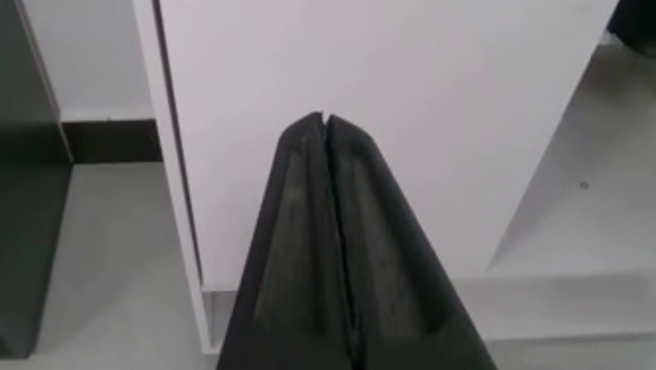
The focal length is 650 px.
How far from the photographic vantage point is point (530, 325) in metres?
0.661

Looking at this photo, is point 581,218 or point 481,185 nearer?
point 481,185

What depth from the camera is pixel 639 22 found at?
439 millimetres

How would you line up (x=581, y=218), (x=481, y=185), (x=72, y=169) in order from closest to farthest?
(x=481, y=185), (x=581, y=218), (x=72, y=169)

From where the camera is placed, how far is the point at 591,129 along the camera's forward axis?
666 millimetres

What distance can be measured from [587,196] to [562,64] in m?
0.264

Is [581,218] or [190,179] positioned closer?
[190,179]

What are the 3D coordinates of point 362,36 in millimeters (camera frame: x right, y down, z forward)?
(18, -80, 352)

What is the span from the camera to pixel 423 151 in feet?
1.418

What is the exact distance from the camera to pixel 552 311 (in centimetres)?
66.9

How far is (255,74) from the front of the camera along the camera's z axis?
0.363 meters

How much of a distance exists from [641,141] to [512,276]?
0.212 metres

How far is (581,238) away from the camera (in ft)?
1.936

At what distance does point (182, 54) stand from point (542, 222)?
384mm

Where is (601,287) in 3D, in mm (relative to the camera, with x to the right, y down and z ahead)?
(275, 104, 680)

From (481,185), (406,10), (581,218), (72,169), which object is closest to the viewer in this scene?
(406,10)

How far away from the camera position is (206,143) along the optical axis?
0.401m

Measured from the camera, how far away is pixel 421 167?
1.460 ft

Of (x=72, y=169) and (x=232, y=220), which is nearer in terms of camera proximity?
(x=232, y=220)

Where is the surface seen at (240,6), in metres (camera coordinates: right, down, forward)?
(-0.046, -0.091, 0.326)

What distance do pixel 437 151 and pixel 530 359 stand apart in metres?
0.335

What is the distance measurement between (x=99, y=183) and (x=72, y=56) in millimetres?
169

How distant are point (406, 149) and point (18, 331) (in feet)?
1.341
